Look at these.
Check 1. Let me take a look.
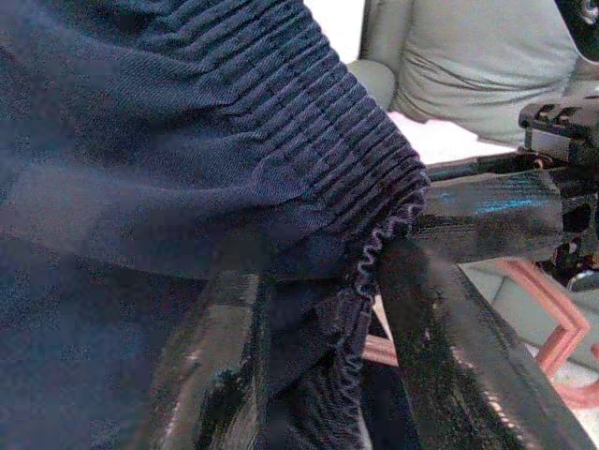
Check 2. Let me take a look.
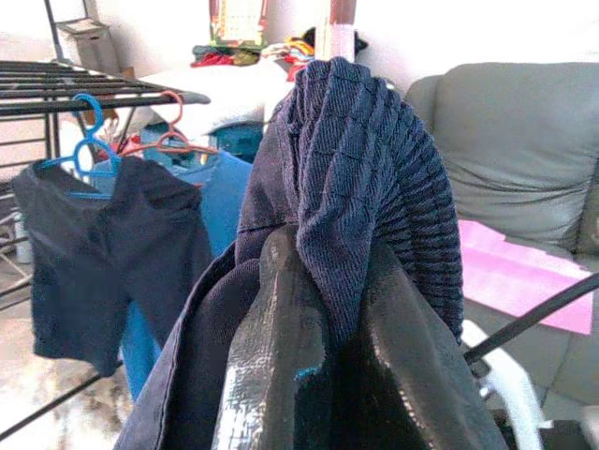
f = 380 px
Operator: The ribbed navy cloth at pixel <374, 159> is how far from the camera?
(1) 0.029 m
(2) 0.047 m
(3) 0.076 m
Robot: 3
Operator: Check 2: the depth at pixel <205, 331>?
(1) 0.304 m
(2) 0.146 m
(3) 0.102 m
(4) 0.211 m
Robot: 3
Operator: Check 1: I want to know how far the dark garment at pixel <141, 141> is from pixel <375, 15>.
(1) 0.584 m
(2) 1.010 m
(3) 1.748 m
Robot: 2
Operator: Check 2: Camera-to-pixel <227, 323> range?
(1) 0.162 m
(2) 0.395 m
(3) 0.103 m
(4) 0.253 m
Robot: 3
